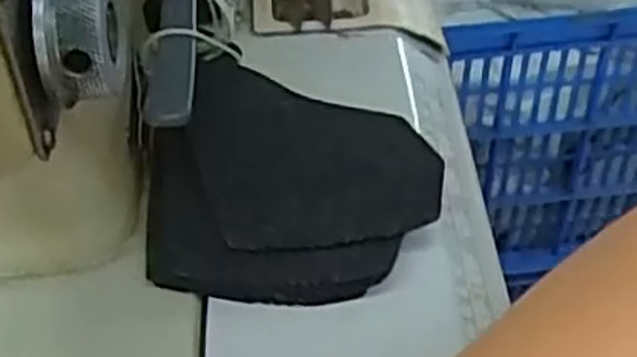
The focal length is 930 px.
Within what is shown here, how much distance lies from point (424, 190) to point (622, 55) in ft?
1.566

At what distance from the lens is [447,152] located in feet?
1.428

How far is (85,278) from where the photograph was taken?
0.370 meters

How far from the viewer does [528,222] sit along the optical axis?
860 mm

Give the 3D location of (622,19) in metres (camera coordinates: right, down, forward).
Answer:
(0.231, -0.121, 0.717)

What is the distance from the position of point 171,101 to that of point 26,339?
10.8 cm

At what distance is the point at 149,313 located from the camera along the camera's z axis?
354 millimetres

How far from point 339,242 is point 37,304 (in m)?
0.122

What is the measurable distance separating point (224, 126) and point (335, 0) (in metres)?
0.150

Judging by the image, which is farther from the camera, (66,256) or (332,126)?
(332,126)

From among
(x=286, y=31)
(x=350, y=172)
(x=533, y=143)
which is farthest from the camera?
(x=533, y=143)

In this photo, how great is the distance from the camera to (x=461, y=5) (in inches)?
32.81

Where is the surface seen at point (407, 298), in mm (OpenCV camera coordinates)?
(34, 46, 358)

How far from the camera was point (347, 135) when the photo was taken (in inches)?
15.80

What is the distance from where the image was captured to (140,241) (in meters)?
0.377

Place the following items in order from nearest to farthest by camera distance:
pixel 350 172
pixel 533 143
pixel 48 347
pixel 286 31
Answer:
1. pixel 48 347
2. pixel 350 172
3. pixel 286 31
4. pixel 533 143

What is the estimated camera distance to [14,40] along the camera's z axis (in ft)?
0.745

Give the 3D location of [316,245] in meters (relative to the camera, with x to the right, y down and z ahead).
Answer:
(-0.001, 0.026, 0.357)

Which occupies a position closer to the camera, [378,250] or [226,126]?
[378,250]

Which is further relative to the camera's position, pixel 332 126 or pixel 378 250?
pixel 332 126

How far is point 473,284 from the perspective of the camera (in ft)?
1.233

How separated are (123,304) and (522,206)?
1.774 ft

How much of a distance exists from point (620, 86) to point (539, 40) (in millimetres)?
114
